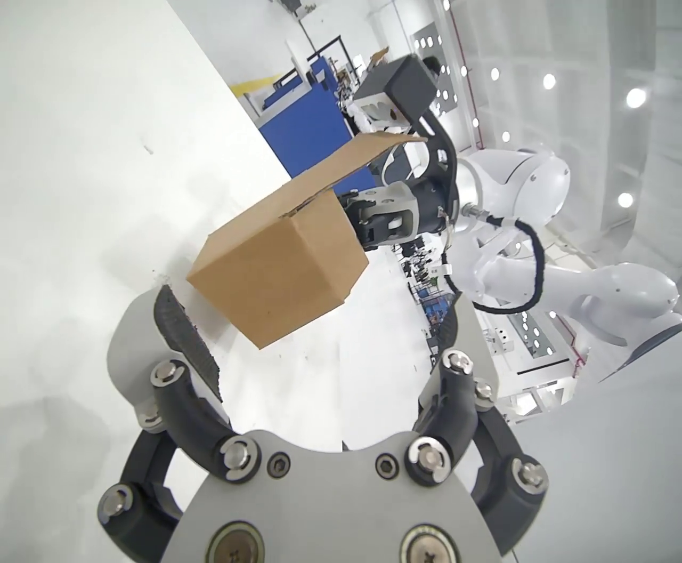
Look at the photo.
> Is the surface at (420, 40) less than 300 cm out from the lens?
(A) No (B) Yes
(A)
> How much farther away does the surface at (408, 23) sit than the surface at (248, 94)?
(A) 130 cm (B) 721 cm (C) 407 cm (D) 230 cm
(D)
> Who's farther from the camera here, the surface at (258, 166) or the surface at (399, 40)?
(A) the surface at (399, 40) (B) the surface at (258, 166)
(A)
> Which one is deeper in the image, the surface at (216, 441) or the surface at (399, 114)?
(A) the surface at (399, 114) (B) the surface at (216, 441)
(A)
